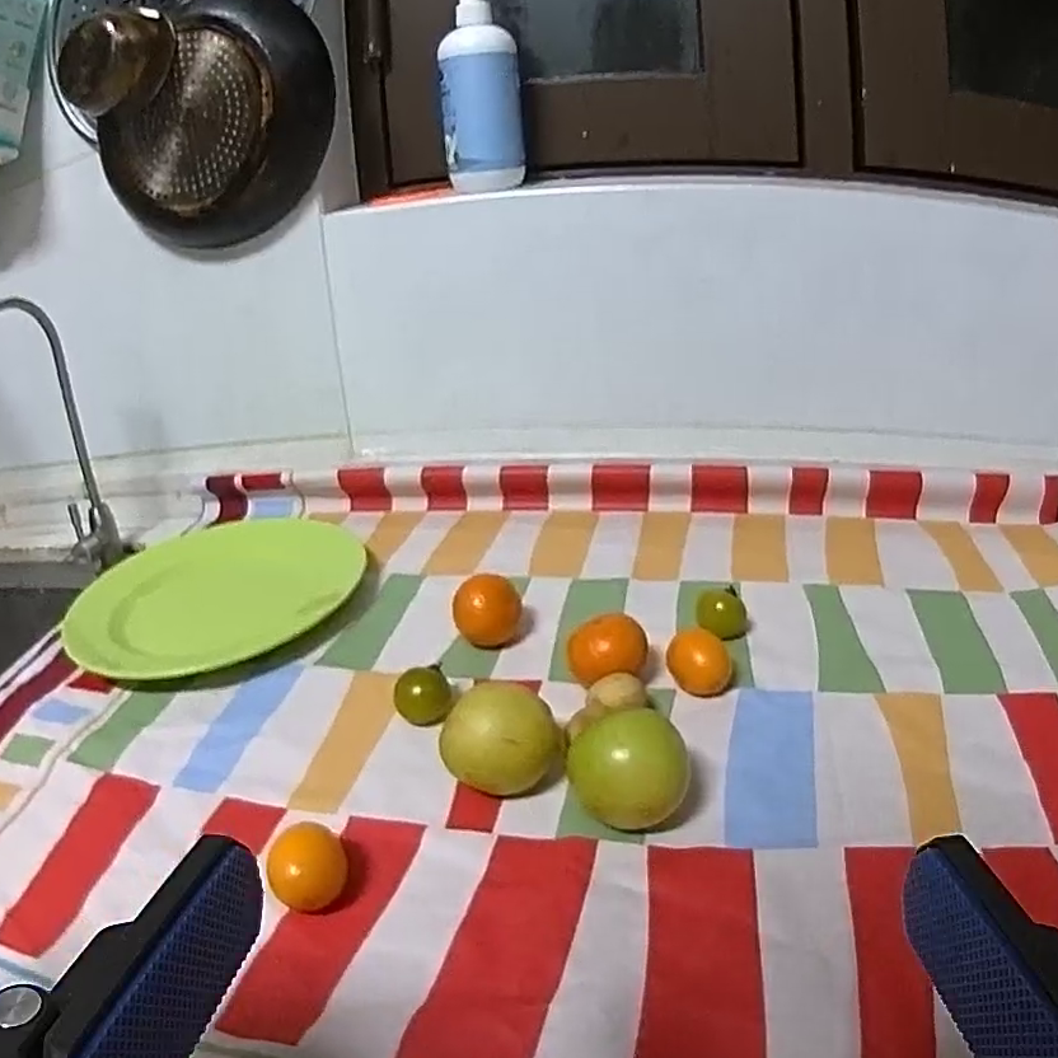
With respect to the large green fruit seen at column 631, row 767, where is the green plate seen at column 221, row 595 in depth from the camera: farther or closer?
A. farther
B. closer
-> A
Getting the large green fruit seen at column 631, row 767 to the green plate seen at column 221, row 595 means moving it which way on screen, right or left?
A. left
B. right
-> A
Does the large green fruit seen at column 631, row 767 exceed the width that fits between gripper fingers opened to 1 inch?
A. Yes
B. No
-> A
Using the green plate seen at column 221, row 595 as the origin, is the large green fruit seen at column 631, row 767 up or down along the image's vertical axis?
A. down
B. up
-> A
